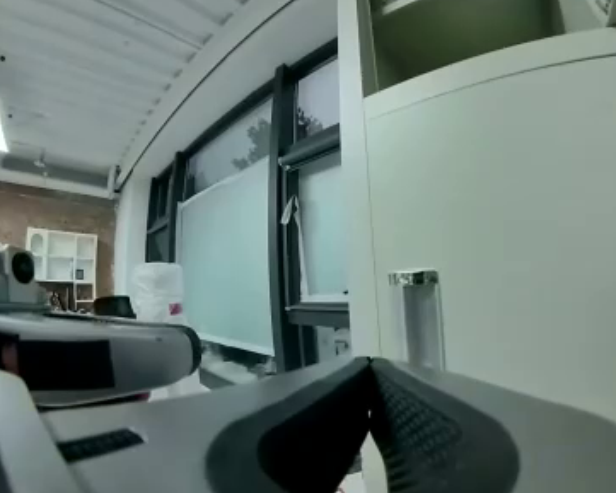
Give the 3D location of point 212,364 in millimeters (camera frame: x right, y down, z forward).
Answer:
(-895, 1055, 2278)

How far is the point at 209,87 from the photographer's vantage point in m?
1.789

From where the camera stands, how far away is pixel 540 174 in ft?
0.411

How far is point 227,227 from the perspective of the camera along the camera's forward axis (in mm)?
1927

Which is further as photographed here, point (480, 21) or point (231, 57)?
point (231, 57)

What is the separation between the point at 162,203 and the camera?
3.244m

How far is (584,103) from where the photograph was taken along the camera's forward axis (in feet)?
0.325

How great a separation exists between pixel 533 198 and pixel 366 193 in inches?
5.42

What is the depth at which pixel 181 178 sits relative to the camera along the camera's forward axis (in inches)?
107.55

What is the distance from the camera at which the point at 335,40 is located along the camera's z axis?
1.296 meters

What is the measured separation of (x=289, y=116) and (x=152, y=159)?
2264mm

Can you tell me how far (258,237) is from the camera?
1.639 metres

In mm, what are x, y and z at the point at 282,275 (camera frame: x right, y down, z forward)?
(-135, 151, 1369)

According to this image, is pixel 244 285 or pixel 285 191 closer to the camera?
pixel 285 191

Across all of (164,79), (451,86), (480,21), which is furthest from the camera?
(164,79)

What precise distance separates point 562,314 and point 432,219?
0.116 metres

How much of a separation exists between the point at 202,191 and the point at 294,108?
1.222 m

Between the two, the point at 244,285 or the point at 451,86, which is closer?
the point at 451,86

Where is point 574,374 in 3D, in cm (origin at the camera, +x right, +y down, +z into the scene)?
(16.5, 8.8, 10.2)

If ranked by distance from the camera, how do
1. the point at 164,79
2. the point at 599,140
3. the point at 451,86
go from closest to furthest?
1. the point at 599,140
2. the point at 451,86
3. the point at 164,79

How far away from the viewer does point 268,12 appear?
1.209 metres

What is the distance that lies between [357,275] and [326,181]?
3.707 feet

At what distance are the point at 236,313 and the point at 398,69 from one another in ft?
5.803
